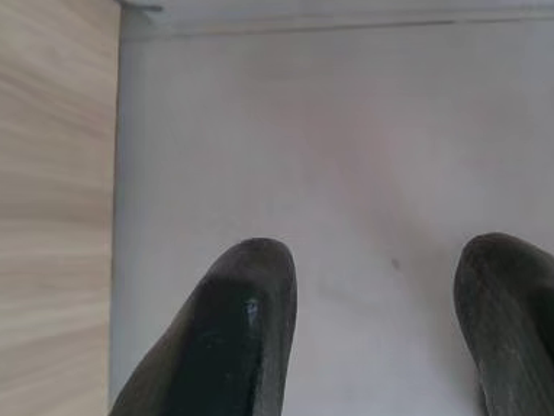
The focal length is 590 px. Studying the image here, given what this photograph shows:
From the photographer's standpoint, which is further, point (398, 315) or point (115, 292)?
point (115, 292)

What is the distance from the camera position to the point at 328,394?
661mm

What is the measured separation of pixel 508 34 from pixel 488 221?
209 mm

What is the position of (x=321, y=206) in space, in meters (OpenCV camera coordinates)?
(0.052, -0.001, 0.678)

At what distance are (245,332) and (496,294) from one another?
0.123ft

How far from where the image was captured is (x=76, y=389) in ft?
2.196

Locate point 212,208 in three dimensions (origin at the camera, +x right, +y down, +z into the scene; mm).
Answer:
(-76, 0, 710)

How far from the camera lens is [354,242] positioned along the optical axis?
2.180 feet

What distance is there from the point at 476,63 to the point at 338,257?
0.269 m

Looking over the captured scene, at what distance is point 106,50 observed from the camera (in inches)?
28.54

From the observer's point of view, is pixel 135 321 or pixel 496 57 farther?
pixel 135 321

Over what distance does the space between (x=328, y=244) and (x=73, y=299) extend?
29.2cm

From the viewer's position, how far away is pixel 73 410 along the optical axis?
66.5cm

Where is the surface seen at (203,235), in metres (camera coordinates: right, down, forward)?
(-0.087, 0.033, 0.711)

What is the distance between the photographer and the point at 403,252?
2.127ft

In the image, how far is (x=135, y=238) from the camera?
731 millimetres

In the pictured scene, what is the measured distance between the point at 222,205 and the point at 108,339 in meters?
0.221

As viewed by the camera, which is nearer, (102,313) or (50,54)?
(50,54)

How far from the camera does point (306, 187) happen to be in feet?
2.241

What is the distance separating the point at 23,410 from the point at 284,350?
582 millimetres

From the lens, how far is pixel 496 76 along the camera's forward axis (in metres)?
0.626
